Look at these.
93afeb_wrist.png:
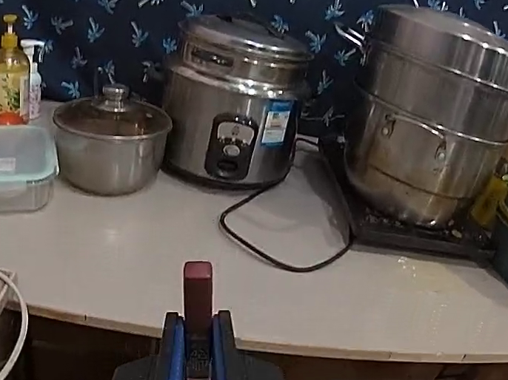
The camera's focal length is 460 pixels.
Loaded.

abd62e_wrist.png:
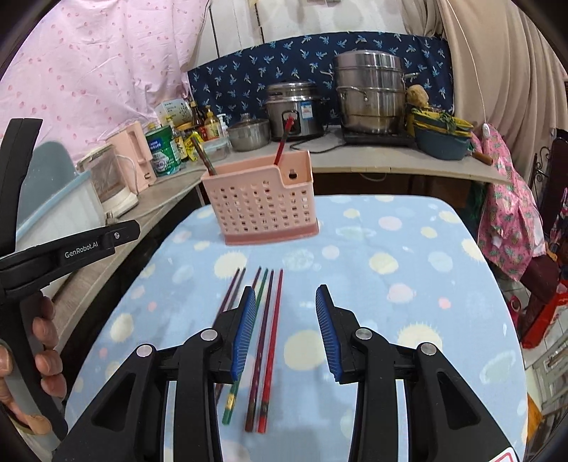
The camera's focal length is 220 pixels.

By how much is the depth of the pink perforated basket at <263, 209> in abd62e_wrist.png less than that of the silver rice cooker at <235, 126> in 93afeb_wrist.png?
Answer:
0.313 metres
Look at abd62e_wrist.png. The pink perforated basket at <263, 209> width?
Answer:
about 0.180 metres
